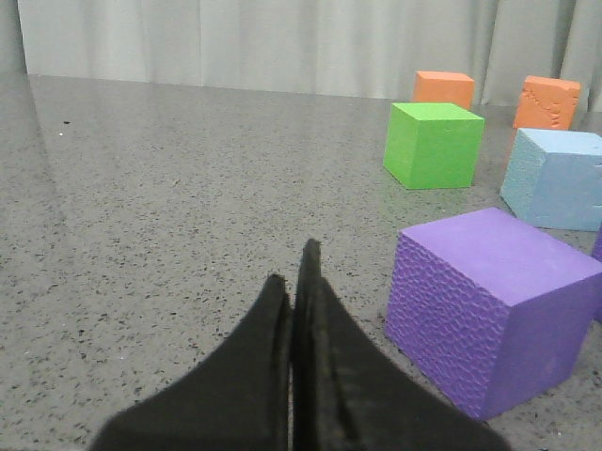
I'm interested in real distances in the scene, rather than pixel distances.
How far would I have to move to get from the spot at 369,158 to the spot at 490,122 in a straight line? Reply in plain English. The spot at 490,122 lies at a distance from the spot at 369,158 of about 24.8 cm.
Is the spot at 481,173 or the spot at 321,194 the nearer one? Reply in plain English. Depth-wise, of the spot at 481,173 and the spot at 321,194, the nearer is the spot at 321,194.
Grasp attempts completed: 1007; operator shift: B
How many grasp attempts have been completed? 1007 grasp attempts
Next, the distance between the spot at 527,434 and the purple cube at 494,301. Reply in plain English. The spot at 527,434 and the purple cube at 494,301 sit about 6.1 cm from each other.
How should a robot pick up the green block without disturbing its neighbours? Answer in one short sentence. Come down from above, close gently on two opposite sides, and lift straight up.
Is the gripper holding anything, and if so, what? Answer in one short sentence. No, the gripper doesn't appear to be holding anything.
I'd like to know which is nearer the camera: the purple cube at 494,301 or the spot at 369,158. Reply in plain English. Out of the purple cube at 494,301 and the spot at 369,158, closest to the camera is the purple cube at 494,301.
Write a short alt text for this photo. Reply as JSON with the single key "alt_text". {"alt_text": "Colourful blocks on a speckled grey surface, with a dark gripper in the foreground"}
